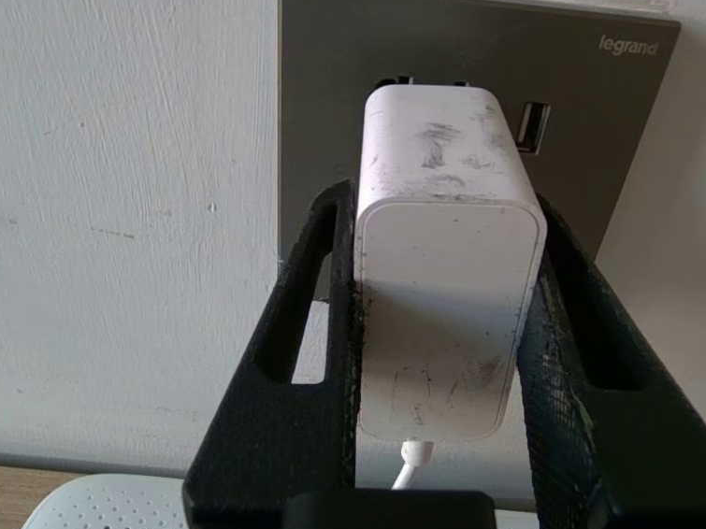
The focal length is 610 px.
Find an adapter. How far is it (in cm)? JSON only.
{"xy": [444, 258], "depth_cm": 9.3}
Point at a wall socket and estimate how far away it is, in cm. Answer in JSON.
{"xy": [470, 72], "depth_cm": 13.7}
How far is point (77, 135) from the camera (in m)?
0.162
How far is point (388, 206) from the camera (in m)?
0.090
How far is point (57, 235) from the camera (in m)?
0.178
